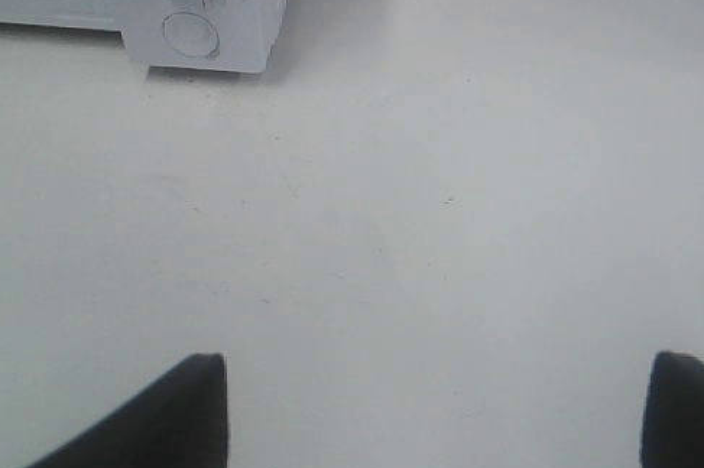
**Question:** From fingertips to the round button at (190, 35), what's the distance in inches?
**Answer:** 16.9

